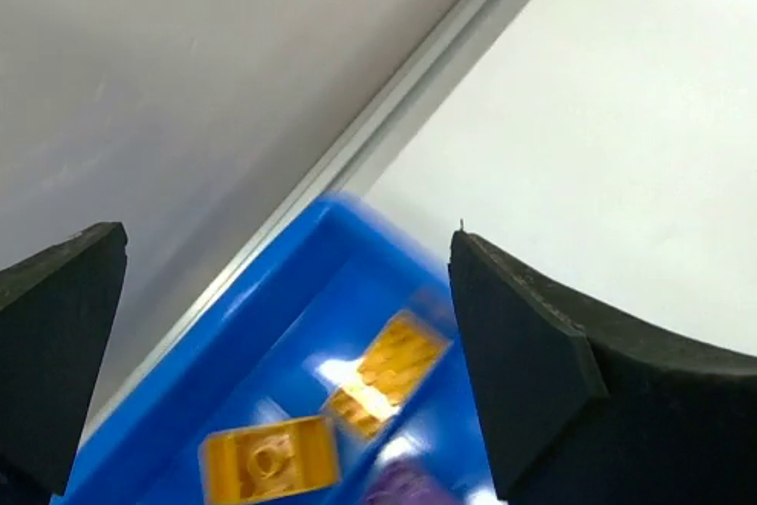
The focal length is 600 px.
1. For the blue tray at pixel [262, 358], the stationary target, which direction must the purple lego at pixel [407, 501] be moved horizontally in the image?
left
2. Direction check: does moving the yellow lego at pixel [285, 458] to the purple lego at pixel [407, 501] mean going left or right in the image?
right
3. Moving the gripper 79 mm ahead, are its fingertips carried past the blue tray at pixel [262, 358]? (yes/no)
Yes
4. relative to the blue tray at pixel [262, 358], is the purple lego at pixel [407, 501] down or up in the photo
down
